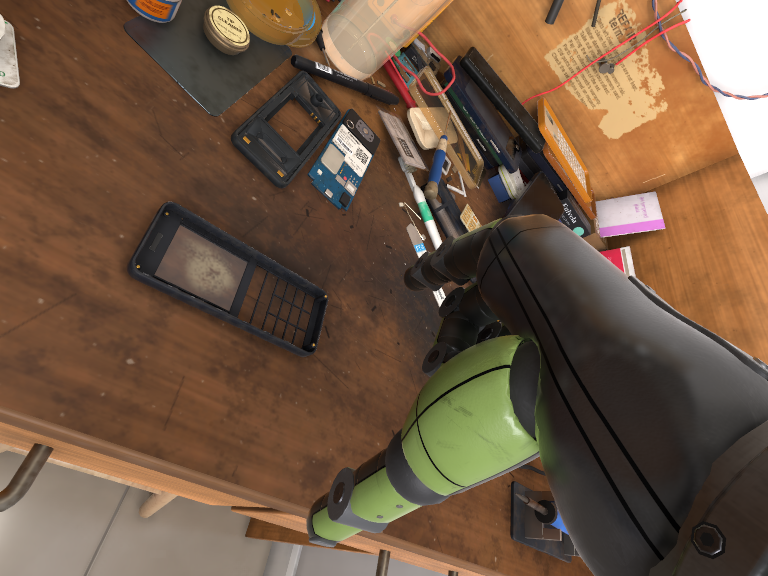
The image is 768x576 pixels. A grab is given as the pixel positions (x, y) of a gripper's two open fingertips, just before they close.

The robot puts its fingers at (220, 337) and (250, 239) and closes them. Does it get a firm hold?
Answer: Yes

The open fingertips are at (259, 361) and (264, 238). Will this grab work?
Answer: Yes

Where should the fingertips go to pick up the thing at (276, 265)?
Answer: [[220, 339], [257, 241]]

